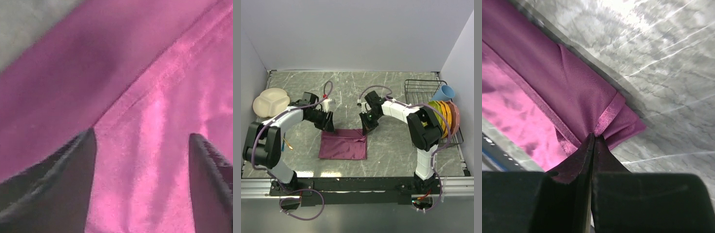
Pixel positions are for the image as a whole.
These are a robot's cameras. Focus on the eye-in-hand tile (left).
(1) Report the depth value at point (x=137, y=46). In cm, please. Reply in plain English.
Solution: Point (x=137, y=46) lies at roughly 20.2 cm from the camera.
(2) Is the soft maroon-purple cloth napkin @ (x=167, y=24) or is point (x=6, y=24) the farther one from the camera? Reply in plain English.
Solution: Between point (x=6, y=24) and the soft maroon-purple cloth napkin @ (x=167, y=24), the one that lies farther from the camera is the soft maroon-purple cloth napkin @ (x=167, y=24).
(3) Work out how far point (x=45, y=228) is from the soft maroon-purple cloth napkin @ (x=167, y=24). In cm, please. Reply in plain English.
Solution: The distance separating point (x=45, y=228) and the soft maroon-purple cloth napkin @ (x=167, y=24) is roughly 14.9 cm.
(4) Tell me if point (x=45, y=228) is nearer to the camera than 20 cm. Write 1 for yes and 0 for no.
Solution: 1
